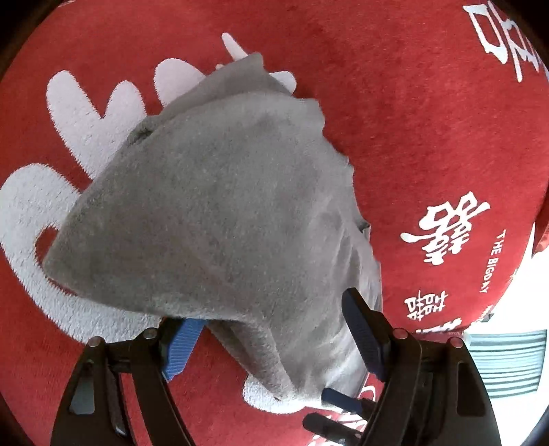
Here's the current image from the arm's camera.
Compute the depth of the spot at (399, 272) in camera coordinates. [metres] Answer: 0.402 metres.
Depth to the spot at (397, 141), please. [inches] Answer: 8.4 inches.
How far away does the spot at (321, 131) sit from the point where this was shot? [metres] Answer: 0.224 metres.
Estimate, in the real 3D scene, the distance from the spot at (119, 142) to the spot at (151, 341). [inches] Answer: 4.0 inches.
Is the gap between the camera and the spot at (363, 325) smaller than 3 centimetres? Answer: No.
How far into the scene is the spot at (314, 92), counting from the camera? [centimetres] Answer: 20.3 centimetres.
